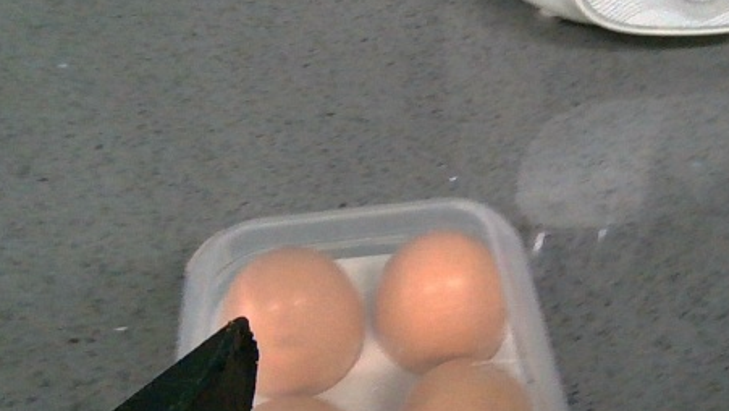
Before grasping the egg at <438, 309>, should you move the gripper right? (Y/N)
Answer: N
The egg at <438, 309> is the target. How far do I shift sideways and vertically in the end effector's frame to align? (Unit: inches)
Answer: 0.6 inches to the left; 1.7 inches down
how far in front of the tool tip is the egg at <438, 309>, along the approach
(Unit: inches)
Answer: 2.5 inches
